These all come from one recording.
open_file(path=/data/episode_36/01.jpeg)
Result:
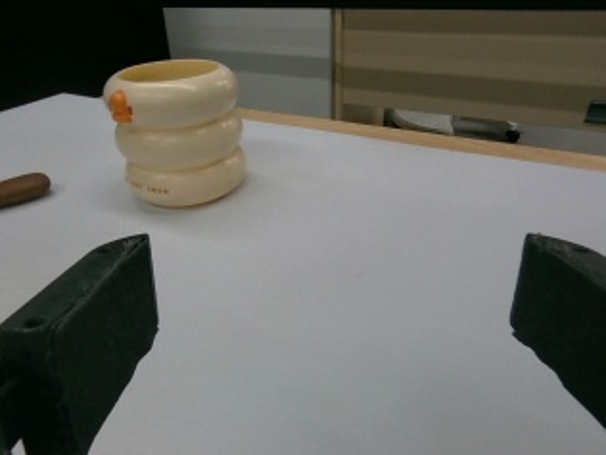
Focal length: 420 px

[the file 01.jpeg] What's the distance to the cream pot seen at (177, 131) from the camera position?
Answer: 30.3 centimetres
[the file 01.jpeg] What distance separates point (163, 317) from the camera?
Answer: 23.3 centimetres
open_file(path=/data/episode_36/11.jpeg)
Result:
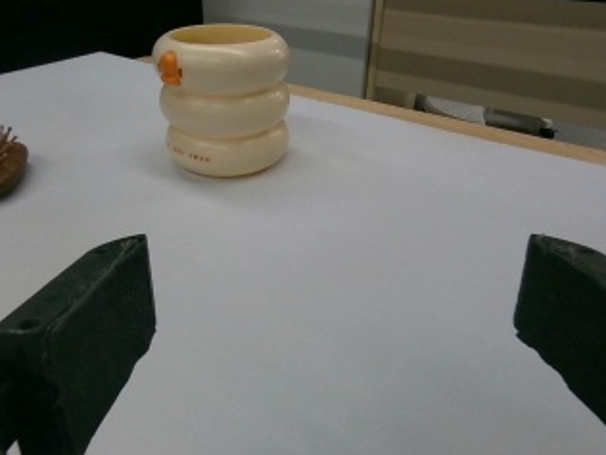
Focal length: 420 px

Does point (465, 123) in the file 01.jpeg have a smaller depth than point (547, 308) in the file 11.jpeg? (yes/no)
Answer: no
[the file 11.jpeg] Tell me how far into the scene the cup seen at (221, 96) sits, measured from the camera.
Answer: 29.3 centimetres
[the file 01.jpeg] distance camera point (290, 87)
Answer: 158.2 centimetres
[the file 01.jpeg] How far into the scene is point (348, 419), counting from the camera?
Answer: 17.9 centimetres
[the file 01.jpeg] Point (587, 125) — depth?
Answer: 125.2 centimetres
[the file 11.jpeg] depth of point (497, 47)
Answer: 127.2 centimetres
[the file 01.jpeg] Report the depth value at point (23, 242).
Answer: 30.2 centimetres
